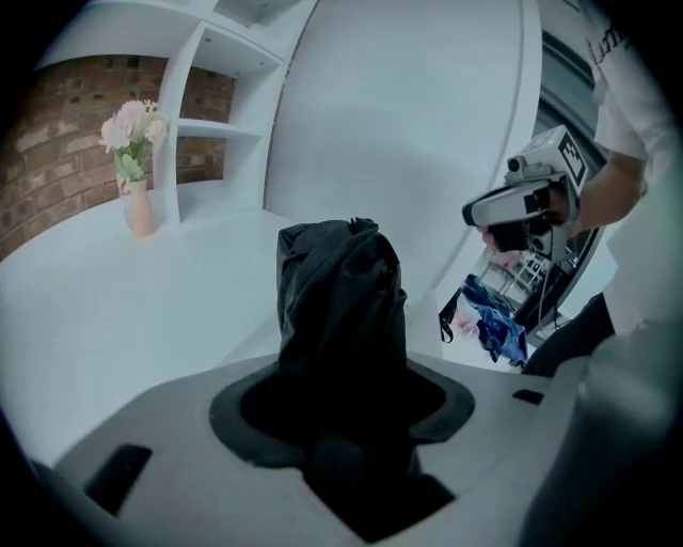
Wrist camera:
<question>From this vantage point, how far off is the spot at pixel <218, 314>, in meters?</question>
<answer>0.172 m</answer>
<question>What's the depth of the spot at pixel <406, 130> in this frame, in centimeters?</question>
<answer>49.1 cm</answer>
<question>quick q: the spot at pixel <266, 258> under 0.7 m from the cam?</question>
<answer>yes</answer>
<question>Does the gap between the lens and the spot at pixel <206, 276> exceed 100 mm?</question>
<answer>yes</answer>
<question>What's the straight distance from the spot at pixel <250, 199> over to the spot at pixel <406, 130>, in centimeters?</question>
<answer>65.0 cm</answer>
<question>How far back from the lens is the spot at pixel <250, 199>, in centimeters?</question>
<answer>49.9 cm</answer>
